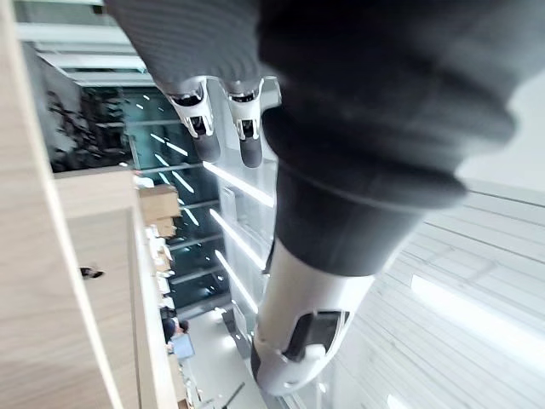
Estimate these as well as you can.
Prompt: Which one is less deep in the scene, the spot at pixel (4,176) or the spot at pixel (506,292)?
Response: the spot at pixel (4,176)

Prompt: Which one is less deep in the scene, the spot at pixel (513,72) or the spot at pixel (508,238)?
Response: the spot at pixel (513,72)

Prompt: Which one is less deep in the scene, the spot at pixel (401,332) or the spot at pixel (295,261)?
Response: the spot at pixel (295,261)

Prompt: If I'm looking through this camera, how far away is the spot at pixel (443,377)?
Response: 2.01 metres

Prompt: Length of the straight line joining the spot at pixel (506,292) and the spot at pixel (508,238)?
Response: 0.35 metres

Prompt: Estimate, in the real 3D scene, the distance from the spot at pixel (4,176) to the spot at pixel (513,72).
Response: 0.19 metres

